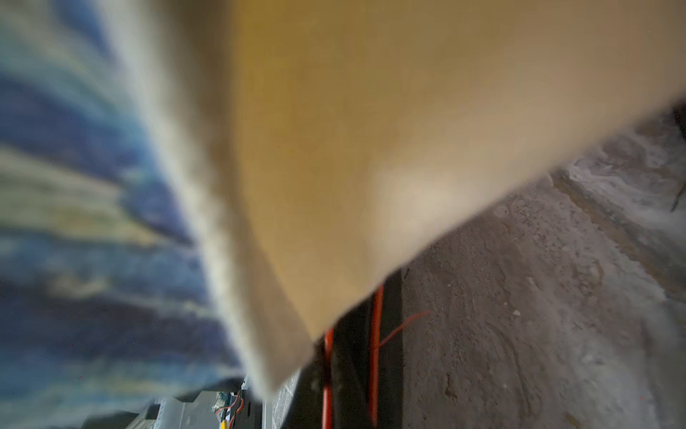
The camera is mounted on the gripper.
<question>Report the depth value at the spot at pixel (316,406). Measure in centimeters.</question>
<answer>6.1 centimeters.</answer>
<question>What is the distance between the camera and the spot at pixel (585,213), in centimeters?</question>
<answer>It's about 14.8 centimeters away.</answer>
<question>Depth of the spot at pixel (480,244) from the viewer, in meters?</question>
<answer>It's about 0.187 meters away.</answer>
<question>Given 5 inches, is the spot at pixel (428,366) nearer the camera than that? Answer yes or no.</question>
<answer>no</answer>
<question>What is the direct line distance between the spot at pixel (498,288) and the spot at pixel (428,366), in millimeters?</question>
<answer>Estimated: 75 millimeters.</answer>
